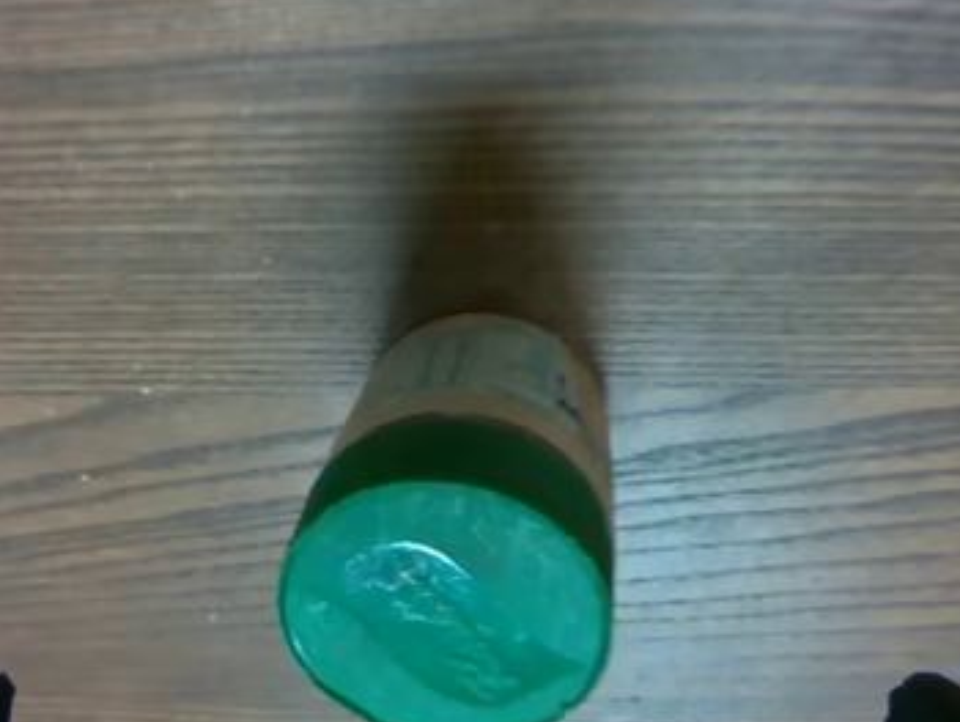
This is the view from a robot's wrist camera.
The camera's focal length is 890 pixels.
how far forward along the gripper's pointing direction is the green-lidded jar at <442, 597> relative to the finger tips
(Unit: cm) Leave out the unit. 6.3
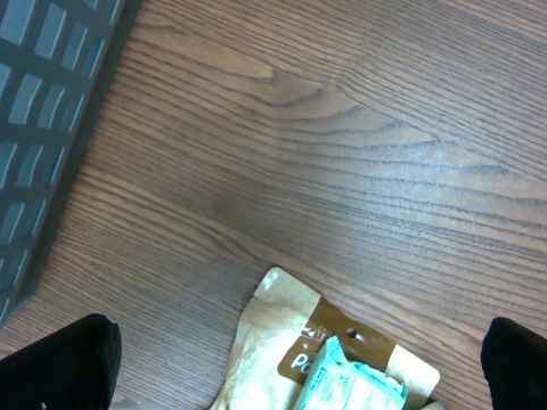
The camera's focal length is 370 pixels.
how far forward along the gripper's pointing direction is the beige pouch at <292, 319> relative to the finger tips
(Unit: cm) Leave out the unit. 13.3
